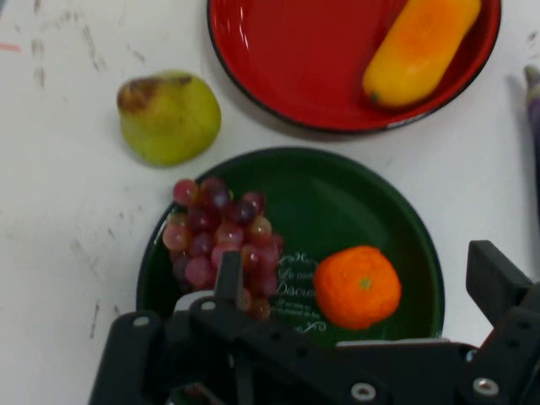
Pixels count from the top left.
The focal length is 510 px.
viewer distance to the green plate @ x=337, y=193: 41 cm
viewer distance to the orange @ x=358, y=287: 35 cm
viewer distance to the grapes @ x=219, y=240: 36 cm
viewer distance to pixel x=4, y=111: 46 cm
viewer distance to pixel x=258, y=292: 36 cm
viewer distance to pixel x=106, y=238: 42 cm
